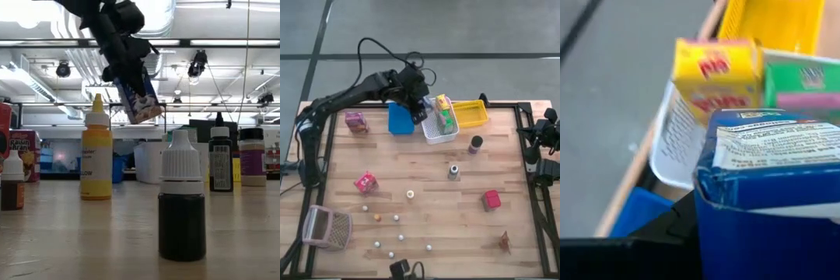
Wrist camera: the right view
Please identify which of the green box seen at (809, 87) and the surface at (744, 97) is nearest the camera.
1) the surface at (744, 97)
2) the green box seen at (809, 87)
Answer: 2
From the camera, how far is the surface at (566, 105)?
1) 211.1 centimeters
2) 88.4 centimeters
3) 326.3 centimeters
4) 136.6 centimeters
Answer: 4
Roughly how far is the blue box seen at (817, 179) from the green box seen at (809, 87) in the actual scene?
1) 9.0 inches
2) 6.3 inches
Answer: 2
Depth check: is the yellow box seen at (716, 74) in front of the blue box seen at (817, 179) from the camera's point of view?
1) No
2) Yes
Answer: 1
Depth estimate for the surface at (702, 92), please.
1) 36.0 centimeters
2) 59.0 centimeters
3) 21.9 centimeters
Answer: 3
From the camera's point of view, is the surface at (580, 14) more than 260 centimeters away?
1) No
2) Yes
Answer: 1
